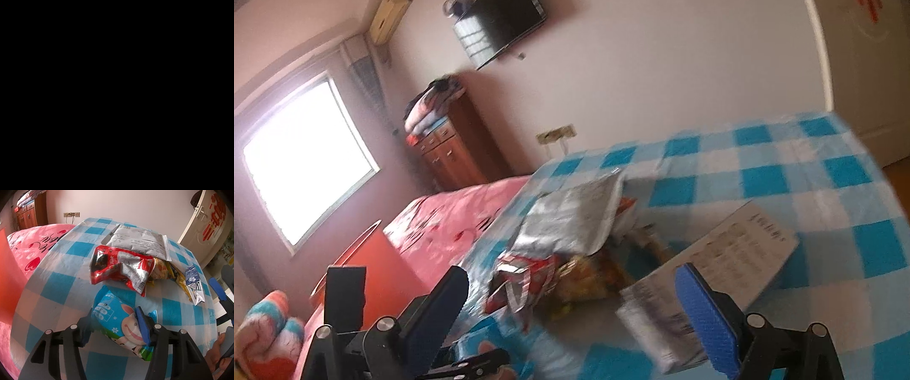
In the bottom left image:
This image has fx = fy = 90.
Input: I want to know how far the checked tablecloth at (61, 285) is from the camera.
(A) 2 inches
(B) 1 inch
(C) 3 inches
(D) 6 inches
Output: (D)
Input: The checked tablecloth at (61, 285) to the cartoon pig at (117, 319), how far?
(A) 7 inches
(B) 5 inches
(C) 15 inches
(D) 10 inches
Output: (B)
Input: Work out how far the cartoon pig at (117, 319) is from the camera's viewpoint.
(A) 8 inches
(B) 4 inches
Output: (B)
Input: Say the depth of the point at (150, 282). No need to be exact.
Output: 7 inches
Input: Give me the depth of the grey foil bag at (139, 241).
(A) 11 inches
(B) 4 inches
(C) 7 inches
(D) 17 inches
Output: (C)
